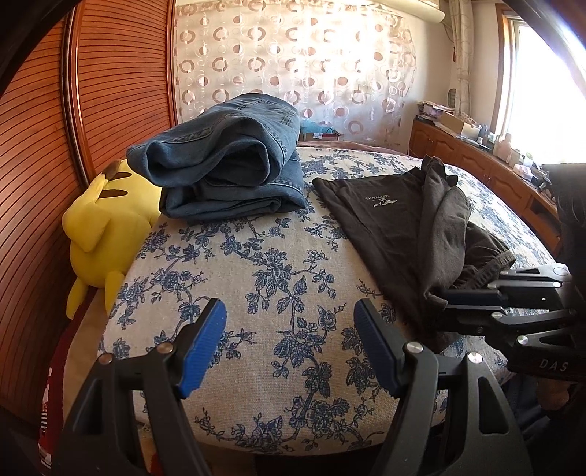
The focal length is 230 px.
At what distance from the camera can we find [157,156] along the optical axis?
168 mm

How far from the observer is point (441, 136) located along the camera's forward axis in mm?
1491

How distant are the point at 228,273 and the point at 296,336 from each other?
7.9 cm

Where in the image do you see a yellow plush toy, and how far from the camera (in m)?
(98, 227), 0.348 m

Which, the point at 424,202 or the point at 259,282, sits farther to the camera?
the point at 424,202

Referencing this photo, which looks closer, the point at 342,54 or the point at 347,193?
the point at 347,193

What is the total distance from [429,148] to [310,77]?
1276mm

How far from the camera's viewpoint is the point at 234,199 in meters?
0.217

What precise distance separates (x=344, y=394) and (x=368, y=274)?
0.107 metres

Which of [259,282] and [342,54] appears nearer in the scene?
[259,282]

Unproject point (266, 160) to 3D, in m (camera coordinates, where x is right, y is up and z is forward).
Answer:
(-0.022, 0.073, 0.187)

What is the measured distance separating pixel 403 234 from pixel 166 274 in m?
0.239

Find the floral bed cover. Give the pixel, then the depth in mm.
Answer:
(256, 278), 183 mm

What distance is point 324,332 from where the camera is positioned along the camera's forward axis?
0.148m

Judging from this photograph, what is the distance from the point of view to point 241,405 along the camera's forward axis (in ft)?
0.346

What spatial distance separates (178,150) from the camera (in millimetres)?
182

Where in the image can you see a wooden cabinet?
[487, 164]

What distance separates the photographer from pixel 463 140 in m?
1.264

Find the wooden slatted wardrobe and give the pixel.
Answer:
[40, 182]

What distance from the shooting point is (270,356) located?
13.3 cm

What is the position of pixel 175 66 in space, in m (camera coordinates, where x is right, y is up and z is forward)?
(-1.053, 1.607, 1.367)
